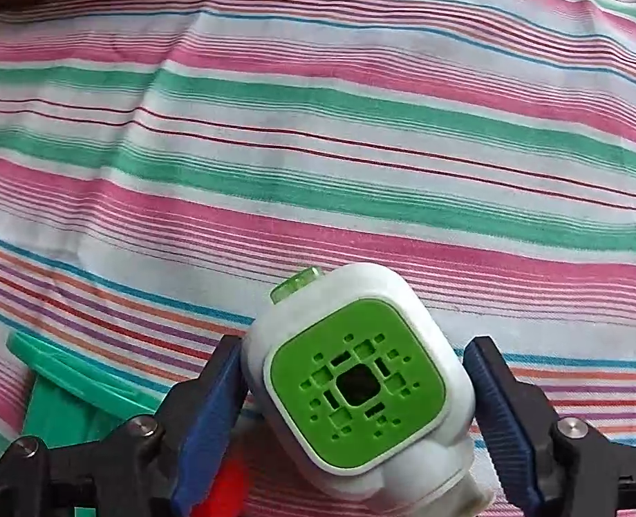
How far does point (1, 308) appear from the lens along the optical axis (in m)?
0.148

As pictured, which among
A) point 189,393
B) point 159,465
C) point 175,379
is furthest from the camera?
point 175,379

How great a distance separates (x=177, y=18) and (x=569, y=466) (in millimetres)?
257

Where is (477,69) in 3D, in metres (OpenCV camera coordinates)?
(0.075, -0.090, 0.178)

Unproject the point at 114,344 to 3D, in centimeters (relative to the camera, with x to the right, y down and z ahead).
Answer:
(-7.6, 3.3, 14.3)

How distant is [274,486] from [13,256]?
0.147 meters

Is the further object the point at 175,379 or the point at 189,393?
the point at 175,379

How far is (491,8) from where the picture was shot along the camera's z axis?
0.192 m

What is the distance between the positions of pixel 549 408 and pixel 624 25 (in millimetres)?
256

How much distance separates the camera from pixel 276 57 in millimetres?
187

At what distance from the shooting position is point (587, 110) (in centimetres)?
16.6

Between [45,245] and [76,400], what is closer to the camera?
[76,400]

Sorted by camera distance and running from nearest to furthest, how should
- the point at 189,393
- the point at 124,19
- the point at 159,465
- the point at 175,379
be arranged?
1. the point at 159,465
2. the point at 189,393
3. the point at 175,379
4. the point at 124,19

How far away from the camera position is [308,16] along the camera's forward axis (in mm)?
196

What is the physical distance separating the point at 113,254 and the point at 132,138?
5.4 centimetres

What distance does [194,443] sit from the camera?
7.9 centimetres

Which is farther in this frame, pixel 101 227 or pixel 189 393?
pixel 101 227

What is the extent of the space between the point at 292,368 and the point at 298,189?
8.2 cm

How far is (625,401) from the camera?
123 mm

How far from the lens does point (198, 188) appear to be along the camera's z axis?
164 mm

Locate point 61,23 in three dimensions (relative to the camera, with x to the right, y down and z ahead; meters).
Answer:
(-0.175, -0.150, 0.213)

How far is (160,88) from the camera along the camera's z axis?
0.596 feet

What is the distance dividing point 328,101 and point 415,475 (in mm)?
148
